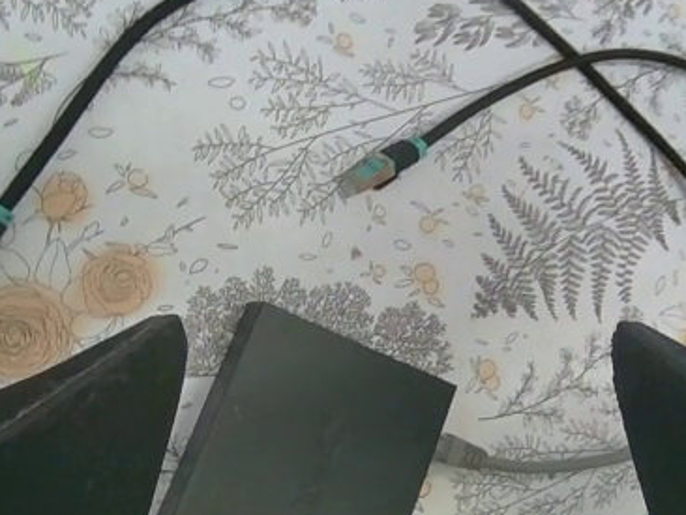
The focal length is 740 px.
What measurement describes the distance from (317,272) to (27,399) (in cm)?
23.9

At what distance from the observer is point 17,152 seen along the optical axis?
29.7cm

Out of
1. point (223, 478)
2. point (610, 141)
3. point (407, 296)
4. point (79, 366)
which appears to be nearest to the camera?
point (79, 366)

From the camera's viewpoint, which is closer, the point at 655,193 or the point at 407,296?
the point at 407,296

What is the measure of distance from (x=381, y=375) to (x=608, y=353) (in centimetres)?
15.1

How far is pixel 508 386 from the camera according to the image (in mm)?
373

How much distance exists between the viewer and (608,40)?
16.23 inches

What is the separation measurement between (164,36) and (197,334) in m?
0.128

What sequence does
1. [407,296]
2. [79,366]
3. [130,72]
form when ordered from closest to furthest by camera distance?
[79,366] < [130,72] < [407,296]

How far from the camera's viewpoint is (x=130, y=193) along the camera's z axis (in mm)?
311

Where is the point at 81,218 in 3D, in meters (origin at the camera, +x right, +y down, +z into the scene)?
(-0.104, -0.016, 0.304)

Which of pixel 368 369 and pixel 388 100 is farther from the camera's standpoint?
pixel 388 100

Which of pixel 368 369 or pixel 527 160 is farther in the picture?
pixel 527 160

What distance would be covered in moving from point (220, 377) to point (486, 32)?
22.2 centimetres

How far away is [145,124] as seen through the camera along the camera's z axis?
1.033 feet

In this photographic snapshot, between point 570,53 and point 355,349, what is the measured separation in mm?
210

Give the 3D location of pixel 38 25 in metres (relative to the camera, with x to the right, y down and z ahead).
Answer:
(-0.121, -0.093, 0.302)

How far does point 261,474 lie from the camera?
29.8cm

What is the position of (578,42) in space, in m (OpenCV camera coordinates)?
(0.133, -0.122, 0.404)

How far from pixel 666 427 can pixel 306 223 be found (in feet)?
0.774

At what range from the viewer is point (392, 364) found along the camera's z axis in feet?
1.063

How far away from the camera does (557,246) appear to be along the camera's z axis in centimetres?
39.0

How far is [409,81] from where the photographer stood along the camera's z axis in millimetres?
362
